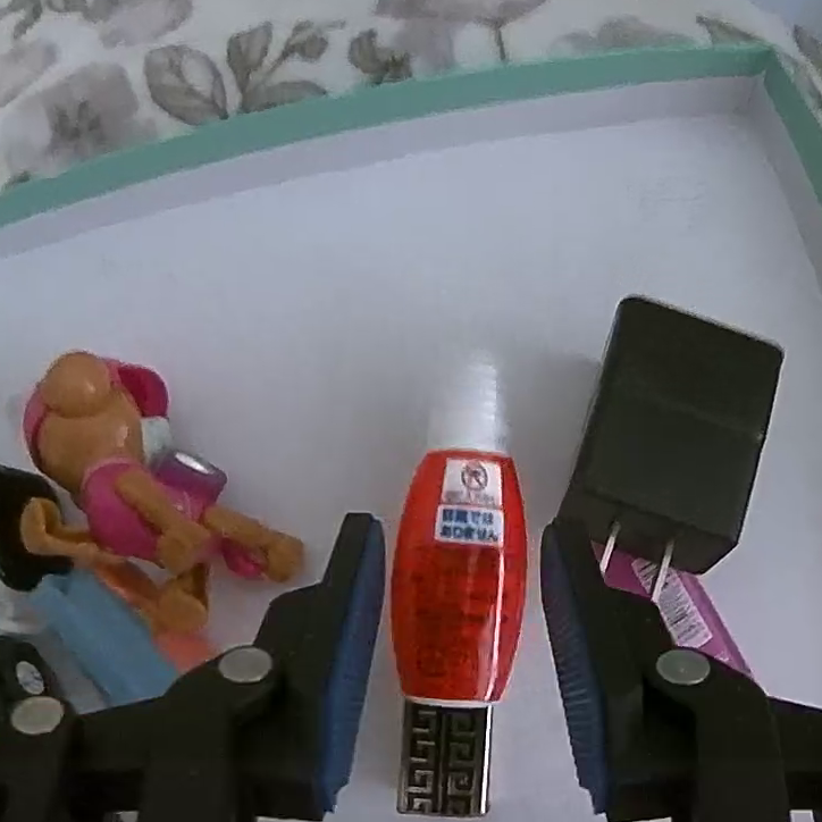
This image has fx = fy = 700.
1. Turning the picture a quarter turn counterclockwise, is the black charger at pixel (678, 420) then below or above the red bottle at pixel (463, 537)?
Above
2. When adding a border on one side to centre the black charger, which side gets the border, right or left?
Right
